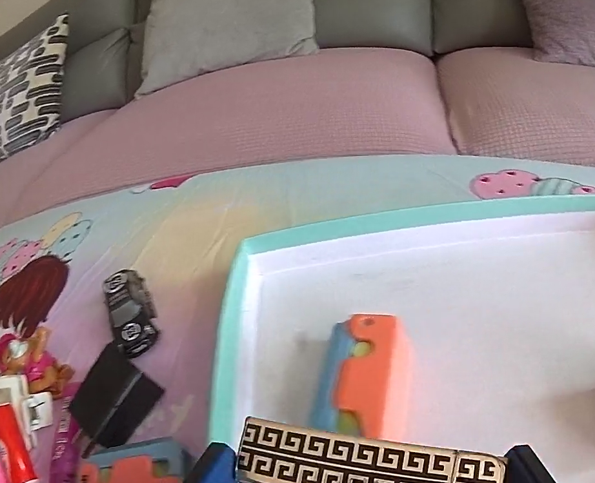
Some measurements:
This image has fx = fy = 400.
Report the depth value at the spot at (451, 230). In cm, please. Roughly 23.9 cm from the viewpoint.
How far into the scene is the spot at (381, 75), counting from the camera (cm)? Roughly 58.9 cm.
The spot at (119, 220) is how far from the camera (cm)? Maybe 37.8 cm.
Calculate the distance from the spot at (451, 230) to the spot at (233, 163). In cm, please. ~26.8 cm
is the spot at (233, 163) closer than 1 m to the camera Yes.
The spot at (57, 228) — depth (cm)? About 41.7 cm.
